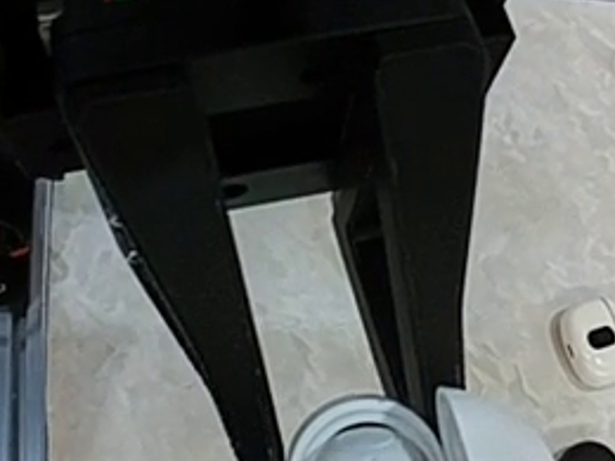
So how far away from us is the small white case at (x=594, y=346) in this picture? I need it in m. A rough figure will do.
0.46 m
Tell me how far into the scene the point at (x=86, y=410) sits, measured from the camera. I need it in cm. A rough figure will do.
39 cm
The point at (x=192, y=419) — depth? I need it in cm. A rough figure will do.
40 cm
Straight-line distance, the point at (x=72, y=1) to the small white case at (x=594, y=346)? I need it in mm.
408 mm
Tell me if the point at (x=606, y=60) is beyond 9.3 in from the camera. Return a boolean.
true
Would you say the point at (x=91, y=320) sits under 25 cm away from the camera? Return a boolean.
false
